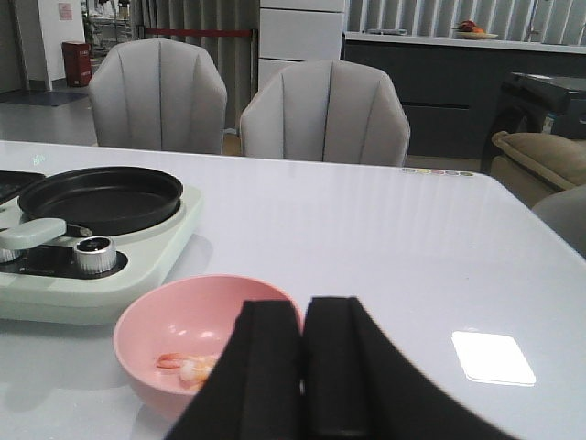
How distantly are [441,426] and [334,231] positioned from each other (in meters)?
0.56

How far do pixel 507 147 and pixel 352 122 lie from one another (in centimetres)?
62.6

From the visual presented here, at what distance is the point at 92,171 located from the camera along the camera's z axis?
55.2 centimetres

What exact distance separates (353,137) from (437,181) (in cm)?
50.4

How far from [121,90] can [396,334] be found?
1.54 meters

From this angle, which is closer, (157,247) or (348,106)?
(157,247)

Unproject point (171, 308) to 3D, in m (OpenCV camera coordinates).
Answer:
(-0.095, 0.079, 0.363)

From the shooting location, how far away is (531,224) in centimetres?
68.3

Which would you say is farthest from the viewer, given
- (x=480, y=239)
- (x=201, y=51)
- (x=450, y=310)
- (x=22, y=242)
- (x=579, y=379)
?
(x=201, y=51)

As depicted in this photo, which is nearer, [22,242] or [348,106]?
[22,242]

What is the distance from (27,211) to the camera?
0.45m

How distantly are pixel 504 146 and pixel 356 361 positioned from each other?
1681 millimetres

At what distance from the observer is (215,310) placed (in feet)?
1.24

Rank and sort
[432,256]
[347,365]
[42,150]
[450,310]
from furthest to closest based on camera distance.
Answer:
[42,150]
[432,256]
[450,310]
[347,365]

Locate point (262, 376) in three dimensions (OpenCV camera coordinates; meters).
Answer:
(-0.005, 0.030, 0.081)

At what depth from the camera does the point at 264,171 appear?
0.84 meters

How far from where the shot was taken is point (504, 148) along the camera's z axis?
5.207 ft

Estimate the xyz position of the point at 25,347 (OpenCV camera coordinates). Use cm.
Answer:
(-22.0, 11.4, 37.7)

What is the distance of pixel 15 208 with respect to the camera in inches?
19.05

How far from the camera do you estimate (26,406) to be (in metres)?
0.32

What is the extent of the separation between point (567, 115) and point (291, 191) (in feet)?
4.37

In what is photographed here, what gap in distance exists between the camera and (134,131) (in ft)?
5.68

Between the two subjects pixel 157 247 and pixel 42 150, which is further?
pixel 42 150
